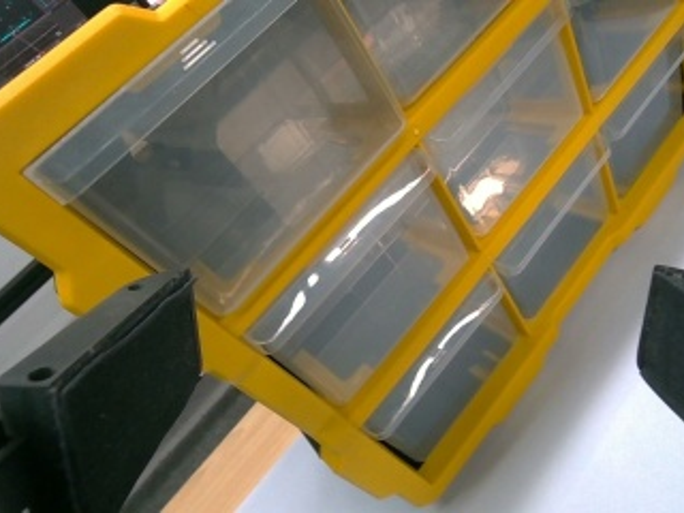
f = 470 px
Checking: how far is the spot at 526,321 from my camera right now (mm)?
roughly 316mm
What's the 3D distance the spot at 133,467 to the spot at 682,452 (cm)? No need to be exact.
roughly 29cm
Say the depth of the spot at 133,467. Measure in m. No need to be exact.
roughly 0.07m
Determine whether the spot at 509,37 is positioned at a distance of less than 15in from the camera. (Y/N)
Y
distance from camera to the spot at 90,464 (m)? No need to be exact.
roughly 0.06m
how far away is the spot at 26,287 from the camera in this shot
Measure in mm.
roughly 934mm
